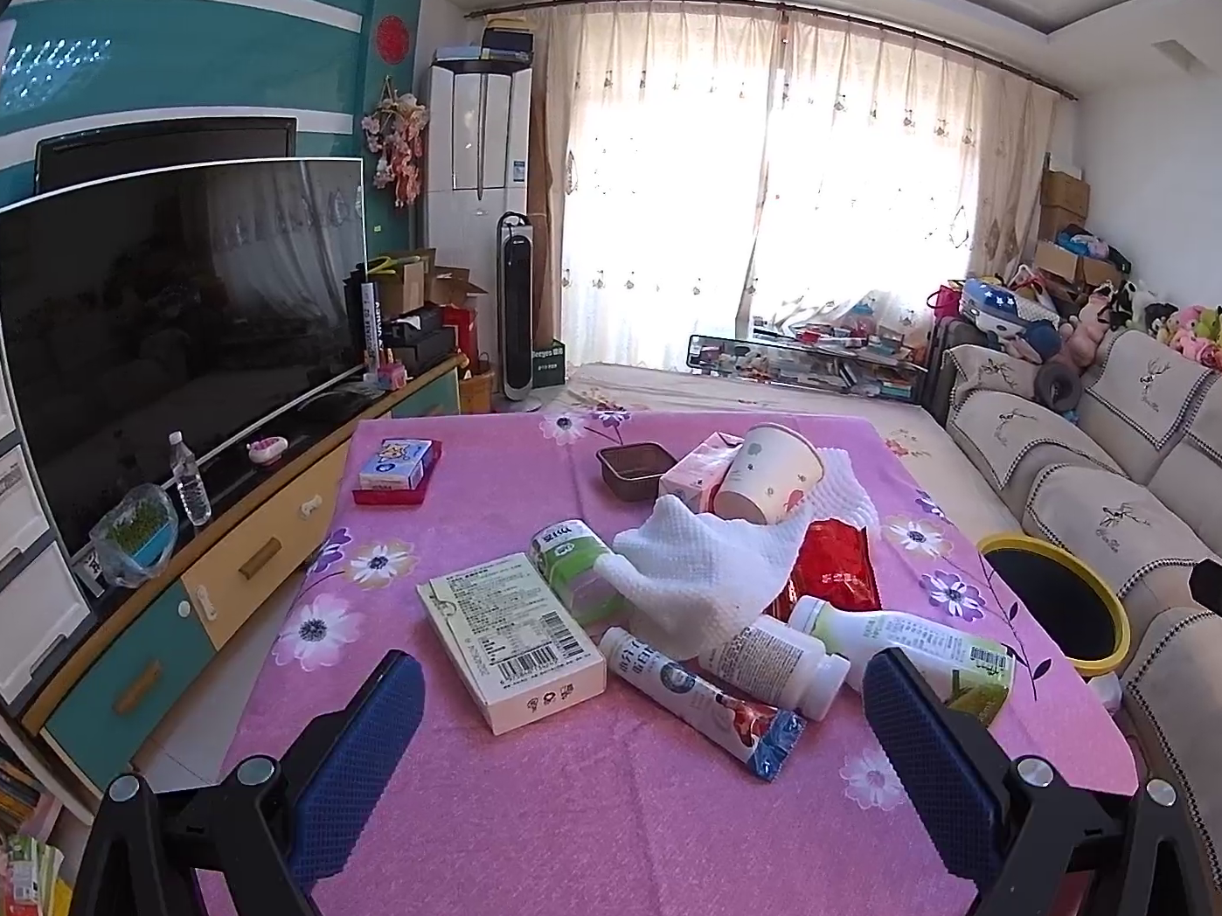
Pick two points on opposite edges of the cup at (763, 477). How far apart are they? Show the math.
True size ≈ 6.7 cm
Edges: (733, 462), (804, 497)
Apparent size = √((804 − 733)² + (497 − 462)²) = 79 px
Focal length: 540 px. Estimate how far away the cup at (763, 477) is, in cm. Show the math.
Distance from the camera = focal length × true size / apparent size = 540 × 6.7 / 79 = 45.8 cm
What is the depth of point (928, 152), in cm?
212.2
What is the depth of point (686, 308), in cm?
284.6
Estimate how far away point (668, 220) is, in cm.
263.0
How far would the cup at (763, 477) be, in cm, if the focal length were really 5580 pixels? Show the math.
Distance from the camera = focal length × true size / apparent size = 5580 × 6.7 / 79 = 473.2 cm
